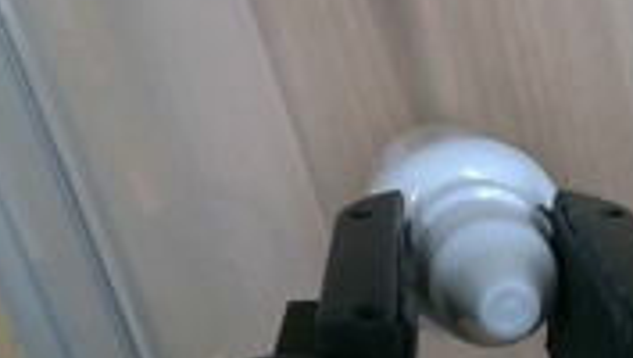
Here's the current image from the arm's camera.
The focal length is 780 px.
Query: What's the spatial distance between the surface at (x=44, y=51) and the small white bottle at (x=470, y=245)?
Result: It's about 11.8 centimeters.
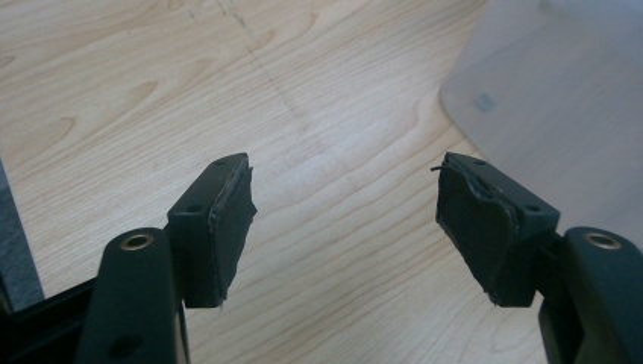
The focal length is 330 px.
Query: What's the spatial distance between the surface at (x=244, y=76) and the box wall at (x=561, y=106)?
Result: It's about 16.9 centimeters.
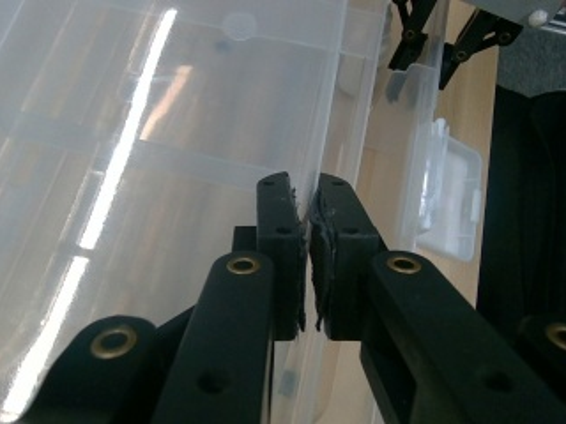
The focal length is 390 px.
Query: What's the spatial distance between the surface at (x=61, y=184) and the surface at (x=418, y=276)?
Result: It's about 18.5 centimeters.
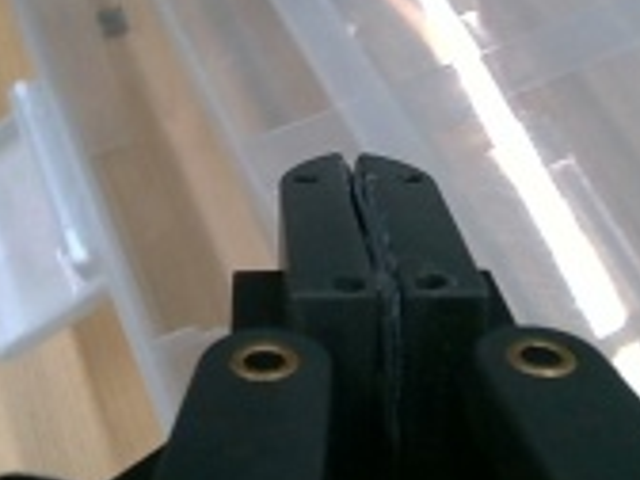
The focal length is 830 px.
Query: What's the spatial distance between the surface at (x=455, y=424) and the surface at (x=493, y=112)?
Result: It's about 18.0 centimeters.
